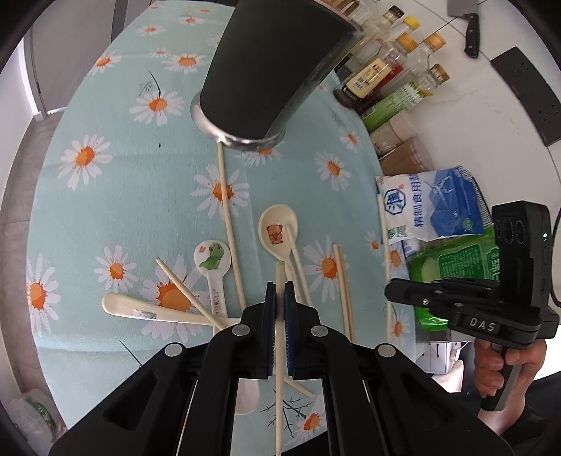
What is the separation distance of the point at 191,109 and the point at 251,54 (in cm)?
11.0

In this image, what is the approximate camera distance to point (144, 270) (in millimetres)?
143

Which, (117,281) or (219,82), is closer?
(117,281)

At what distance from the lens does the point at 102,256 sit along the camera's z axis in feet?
0.42

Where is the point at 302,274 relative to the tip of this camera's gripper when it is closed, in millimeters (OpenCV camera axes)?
(20, 3, 71)

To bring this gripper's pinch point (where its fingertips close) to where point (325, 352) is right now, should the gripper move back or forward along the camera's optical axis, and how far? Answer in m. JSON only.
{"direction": "back", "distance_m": 0.062}

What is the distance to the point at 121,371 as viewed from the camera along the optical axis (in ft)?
0.35

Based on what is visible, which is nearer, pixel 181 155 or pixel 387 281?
pixel 181 155

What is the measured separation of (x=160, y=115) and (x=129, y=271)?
163 mm

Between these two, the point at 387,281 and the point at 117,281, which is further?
the point at 387,281

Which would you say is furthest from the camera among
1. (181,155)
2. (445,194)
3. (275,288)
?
(445,194)

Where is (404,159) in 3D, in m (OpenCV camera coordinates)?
(0.196, -0.120, 0.293)

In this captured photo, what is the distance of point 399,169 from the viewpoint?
0.30m

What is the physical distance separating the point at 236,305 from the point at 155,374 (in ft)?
0.39

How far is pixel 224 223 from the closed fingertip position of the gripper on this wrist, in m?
0.09

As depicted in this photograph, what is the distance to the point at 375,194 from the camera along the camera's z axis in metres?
0.31

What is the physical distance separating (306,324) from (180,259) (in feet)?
0.39

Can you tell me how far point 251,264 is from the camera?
0.19 meters

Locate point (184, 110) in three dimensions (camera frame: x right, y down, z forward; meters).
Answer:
(-0.109, -0.139, 0.195)

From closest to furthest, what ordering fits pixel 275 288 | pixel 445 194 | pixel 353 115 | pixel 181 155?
pixel 275 288 < pixel 181 155 < pixel 445 194 < pixel 353 115

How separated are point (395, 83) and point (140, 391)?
0.49 meters

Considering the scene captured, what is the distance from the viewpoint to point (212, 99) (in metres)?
0.17

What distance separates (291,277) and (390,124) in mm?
305

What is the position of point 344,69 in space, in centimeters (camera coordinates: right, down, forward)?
(14.2, -37.2, 37.1)

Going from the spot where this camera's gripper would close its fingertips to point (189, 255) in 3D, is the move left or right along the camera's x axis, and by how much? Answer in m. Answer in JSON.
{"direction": "left", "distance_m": 0.075}

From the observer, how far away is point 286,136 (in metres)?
0.25

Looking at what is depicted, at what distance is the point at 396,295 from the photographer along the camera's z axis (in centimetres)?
16.8
